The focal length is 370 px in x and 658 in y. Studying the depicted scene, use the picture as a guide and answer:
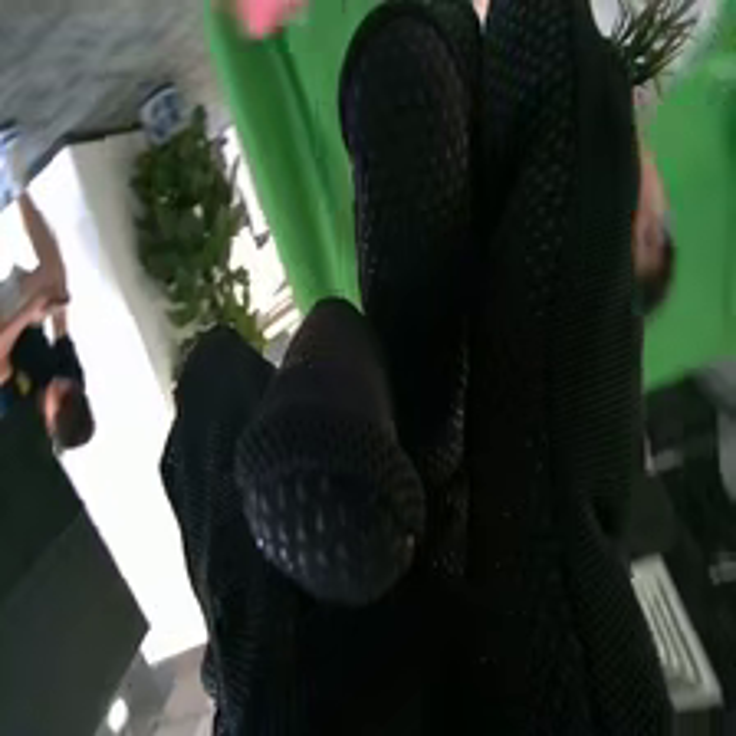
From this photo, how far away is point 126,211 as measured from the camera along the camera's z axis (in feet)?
8.573

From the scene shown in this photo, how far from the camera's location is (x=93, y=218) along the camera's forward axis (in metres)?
2.397

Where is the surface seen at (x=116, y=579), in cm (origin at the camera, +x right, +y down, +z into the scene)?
(-51.5, 24.4, 74.4)

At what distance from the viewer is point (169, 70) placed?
255.2 centimetres

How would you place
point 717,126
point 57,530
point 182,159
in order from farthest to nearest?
point 182,159, point 717,126, point 57,530

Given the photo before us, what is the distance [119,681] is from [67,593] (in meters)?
0.131

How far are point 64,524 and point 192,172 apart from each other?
2.282 metres

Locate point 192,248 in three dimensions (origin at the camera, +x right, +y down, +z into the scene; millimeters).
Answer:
(-1313, -484, 2708)

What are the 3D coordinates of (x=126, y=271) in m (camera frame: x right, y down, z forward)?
(-1.697, -0.368, 2.553)

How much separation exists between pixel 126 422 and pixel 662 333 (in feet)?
10.019

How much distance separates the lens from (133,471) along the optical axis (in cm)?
268.7

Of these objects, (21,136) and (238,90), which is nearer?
(238,90)

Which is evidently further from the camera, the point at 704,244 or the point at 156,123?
the point at 156,123

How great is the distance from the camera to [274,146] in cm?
134.4

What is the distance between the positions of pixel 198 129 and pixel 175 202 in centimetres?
34.4

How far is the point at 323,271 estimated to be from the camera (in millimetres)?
1449

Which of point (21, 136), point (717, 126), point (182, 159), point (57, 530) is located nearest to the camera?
point (57, 530)

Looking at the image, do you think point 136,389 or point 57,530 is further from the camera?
point 136,389

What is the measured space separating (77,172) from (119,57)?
0.589 meters

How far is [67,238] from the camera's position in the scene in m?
2.411

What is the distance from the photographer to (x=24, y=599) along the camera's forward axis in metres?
0.609

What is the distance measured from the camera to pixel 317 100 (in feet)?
4.181

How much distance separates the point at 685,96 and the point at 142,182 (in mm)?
3079
